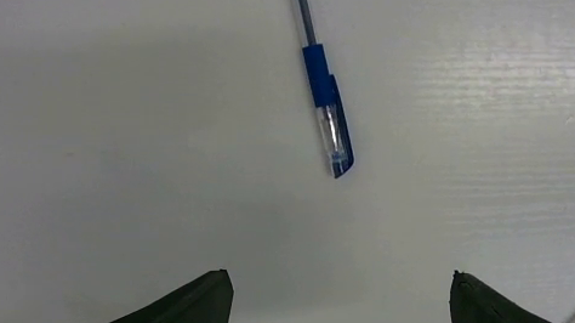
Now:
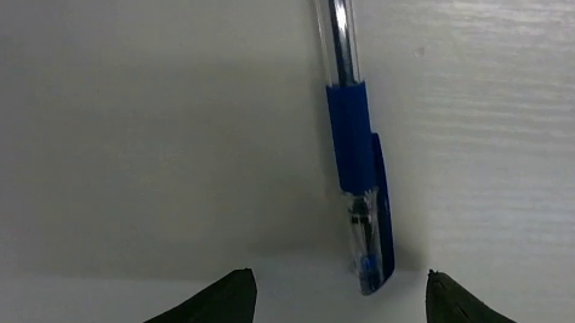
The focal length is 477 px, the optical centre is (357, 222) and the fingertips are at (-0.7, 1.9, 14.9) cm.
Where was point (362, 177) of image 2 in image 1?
[324, 99]
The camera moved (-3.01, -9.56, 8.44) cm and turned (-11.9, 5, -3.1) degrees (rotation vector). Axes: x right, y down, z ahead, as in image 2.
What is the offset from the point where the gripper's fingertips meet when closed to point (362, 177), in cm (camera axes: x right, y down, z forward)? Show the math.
Match in image 1: (324, 99)
Lens distortion: small
With the camera's turn undone = (324, 99) rotated by (11.9, -5, 3.1) degrees = (287, -19)
Parallax in y = -19 − 177 = -196 px
Pixels from centre = -19 − 222 = -241 px
Depth = (focal length × move down − pixels from centre × move ahead) / parallax = (477 × (-9.56) − (-241) × 8.44) / (-196) = (-4560.12 − (-2034.04)) / (-196) = -2526.08 / (-196) = 12.9 cm
Right of the camera = (x − centre x) × depth / focal length = (362 − 357) × 12.9 / 477 = 0.1 cm
Down from the camera = (y − centre y) × depth / focal length = (177 − 222) × 12.9 / 477 = -1.2 cm
From the fingertips = (right, down, depth) − fingertips = (0.1, -1.2, 12.9) − (-0.7, 1.9, 14.9) = (0.8, -3.1, -2.0) cm
Is that point where the fingertips would close? no
